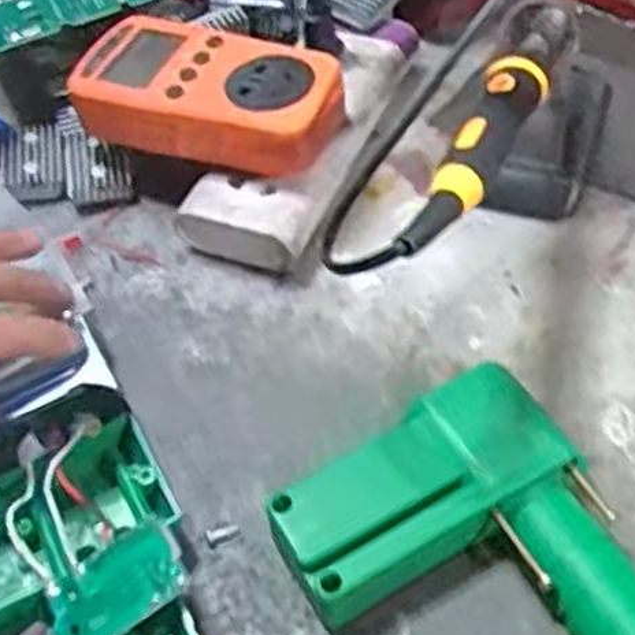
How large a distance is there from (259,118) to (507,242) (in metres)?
0.132

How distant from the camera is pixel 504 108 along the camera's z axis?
1.239 ft

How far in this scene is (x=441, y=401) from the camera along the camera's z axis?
377 mm

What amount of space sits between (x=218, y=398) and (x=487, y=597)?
0.137 m

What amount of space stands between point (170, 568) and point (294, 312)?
144 millimetres

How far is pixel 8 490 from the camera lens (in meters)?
0.373

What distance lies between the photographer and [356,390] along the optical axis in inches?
16.53

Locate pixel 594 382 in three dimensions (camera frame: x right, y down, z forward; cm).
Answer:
(11.7, 2.7, 41.3)

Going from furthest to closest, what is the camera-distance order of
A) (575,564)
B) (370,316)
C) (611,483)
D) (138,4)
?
(138,4) → (370,316) → (611,483) → (575,564)

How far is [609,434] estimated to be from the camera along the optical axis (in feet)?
1.302

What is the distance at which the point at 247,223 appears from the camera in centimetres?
44.1

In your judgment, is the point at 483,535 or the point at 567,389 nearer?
the point at 483,535

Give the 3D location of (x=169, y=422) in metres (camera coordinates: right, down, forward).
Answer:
(-0.063, 0.044, 0.408)

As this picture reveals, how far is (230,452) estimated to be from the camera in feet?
1.317

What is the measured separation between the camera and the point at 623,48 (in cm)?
53.0

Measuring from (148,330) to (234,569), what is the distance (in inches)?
4.93

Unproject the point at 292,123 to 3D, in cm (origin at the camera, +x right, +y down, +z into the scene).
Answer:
(-1.1, -8.8, 42.9)

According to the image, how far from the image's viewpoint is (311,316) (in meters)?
0.443

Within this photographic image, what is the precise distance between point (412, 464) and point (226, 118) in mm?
181

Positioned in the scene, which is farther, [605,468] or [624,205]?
[624,205]

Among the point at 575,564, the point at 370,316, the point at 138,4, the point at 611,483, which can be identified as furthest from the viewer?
the point at 138,4

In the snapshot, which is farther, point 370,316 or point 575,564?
point 370,316

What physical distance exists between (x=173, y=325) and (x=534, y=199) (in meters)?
0.184
